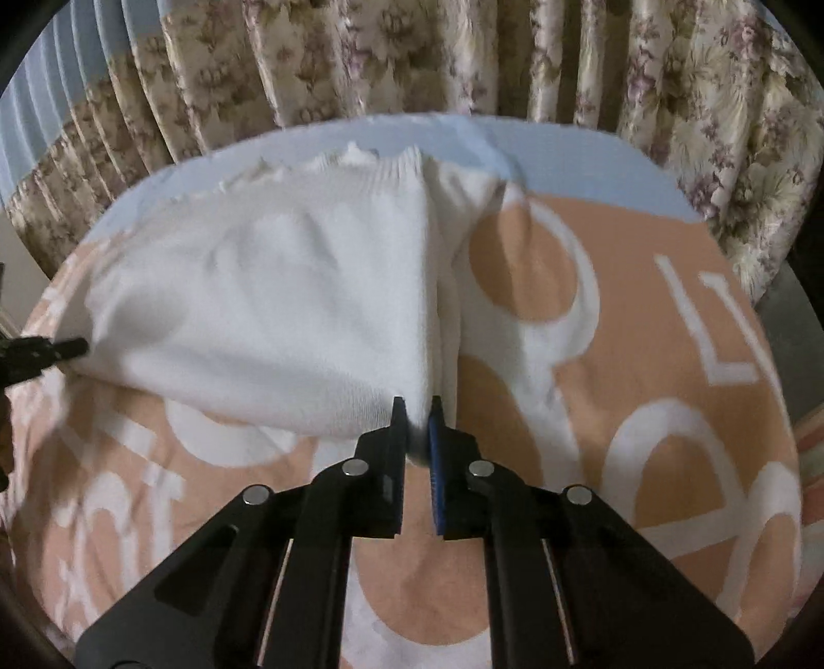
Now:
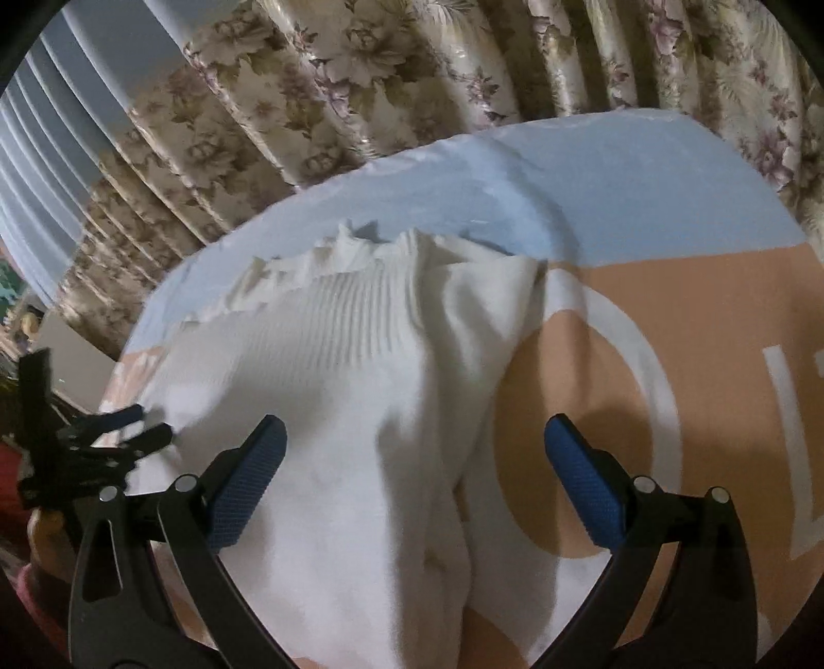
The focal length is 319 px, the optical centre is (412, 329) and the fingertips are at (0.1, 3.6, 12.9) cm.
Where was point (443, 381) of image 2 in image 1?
[438, 212]
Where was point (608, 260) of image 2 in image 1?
[549, 192]
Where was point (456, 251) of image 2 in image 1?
[447, 164]
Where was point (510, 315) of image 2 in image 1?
[480, 197]
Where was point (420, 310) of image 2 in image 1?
[423, 179]
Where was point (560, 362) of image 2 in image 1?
[512, 227]
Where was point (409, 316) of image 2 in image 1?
[417, 178]
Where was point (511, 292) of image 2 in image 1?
[482, 187]
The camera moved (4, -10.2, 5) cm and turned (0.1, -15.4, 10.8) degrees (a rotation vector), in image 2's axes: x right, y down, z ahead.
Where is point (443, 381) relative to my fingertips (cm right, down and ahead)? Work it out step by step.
In image 1: (438, 212)
Lens distortion: small
Without the rotation = (438, 212) rotated by (-0.1, 15.4, -10.8) degrees = (504, 195)
Shift in y = 195 - 381 = -186 px
Pixels from centre = 195 - 329 = -134 px
Depth = (focal length × move down - pixels from centre × move ahead) / shift = (319 × (-10.2) - (-134) × 5) / (-186) = (-3253.8 - (-670)) / (-186) = -2583.8 / (-186) = 13.9 cm
Right of the camera = (x - centre x) × depth / focal length = (443 - 412) × 13.9 / 319 = 1.4 cm
Down from the camera = (y - centre y) × depth / focal length = (381 - 329) × 13.9 / 319 = 2.3 cm
Offset = (right, down, depth) - fingertips = (1.4, 2.3, 13.9) - (0.1, 3.6, 12.9) = (1.3, -1.3, 1.0) cm
If I closed now, would that point be between the fingertips? maybe
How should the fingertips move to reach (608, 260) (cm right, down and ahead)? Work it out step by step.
In image 1: (549, 192)
Lens distortion: too large to triangulate
Depth ≈ 14.9 cm
Right of the camera ≈ 10.8 cm
Down from the camera ≈ -3.8 cm
Offset = (right, down, depth) - fingertips = (10.8, -3.8, 14.9) - (0.1, 3.6, 12.9) = (10.7, -7.4, 2.0) cm
If I closed now, would that point be between the fingertips? no
